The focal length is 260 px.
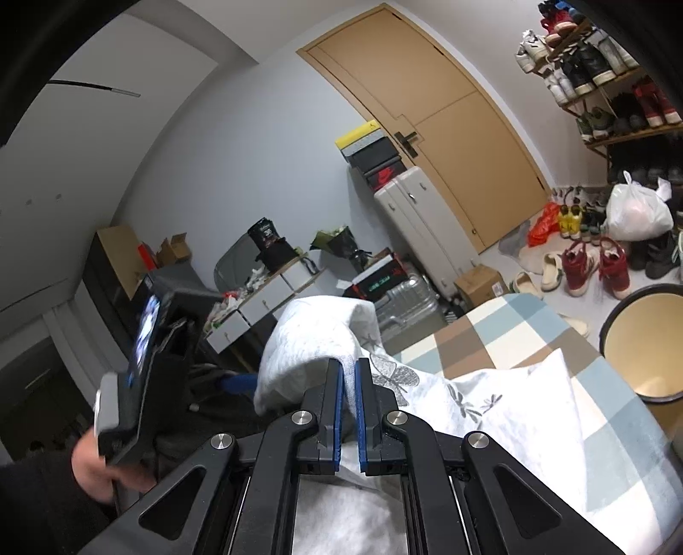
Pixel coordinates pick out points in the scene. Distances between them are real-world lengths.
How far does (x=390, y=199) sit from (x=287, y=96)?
4.003 ft

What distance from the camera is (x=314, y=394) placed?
3.55 inches

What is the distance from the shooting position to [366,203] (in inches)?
66.37

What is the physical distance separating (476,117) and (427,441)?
202.4 centimetres

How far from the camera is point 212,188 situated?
5.748 ft

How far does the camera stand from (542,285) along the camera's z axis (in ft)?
2.90

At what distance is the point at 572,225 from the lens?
0.92 m

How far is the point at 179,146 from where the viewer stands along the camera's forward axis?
164.5 cm

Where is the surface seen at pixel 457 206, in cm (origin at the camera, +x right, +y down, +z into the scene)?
(72.3, -60.5, 161.8)

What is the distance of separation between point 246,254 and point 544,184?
228.8 cm

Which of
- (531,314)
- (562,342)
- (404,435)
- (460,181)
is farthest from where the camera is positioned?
(460,181)

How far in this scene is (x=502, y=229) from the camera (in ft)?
5.31

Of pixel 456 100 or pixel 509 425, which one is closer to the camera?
pixel 509 425

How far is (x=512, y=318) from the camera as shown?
11.87 inches

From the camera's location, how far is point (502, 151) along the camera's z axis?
1427mm

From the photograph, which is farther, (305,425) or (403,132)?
(403,132)

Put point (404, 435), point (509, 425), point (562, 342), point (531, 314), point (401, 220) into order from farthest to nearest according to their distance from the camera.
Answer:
point (401, 220) → point (531, 314) → point (562, 342) → point (509, 425) → point (404, 435)

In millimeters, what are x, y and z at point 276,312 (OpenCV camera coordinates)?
(-436, 97, 1506)

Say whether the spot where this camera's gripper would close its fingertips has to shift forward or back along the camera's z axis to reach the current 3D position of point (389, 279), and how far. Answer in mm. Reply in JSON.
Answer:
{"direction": "forward", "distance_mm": 1006}

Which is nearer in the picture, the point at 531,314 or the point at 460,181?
the point at 531,314

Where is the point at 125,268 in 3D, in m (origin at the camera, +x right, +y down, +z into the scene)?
(-2.071, -0.249, 1.753)

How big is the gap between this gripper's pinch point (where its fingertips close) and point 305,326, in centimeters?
3.2

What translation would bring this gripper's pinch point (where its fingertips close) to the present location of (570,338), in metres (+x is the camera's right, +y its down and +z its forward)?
(0.227, 0.008, 0.072)

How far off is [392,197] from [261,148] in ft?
3.70

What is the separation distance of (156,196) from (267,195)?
1.22m

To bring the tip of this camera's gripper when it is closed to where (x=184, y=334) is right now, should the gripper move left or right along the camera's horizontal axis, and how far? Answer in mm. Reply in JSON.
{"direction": "left", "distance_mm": 79}

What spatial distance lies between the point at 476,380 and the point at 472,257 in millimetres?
1155
